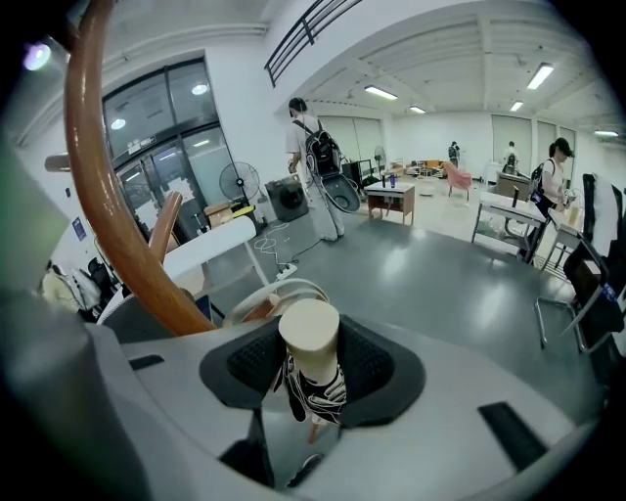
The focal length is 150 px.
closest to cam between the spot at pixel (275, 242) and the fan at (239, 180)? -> the spot at pixel (275, 242)
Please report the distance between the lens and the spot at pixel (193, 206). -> 2.59 meters
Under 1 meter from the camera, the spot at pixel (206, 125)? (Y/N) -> N
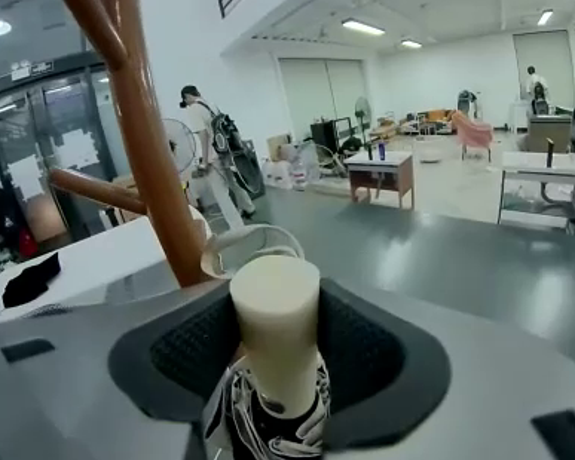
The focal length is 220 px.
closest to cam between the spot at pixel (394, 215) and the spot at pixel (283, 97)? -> the spot at pixel (394, 215)
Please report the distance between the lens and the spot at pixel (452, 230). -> 1.55 meters
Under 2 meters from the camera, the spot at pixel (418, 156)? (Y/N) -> N
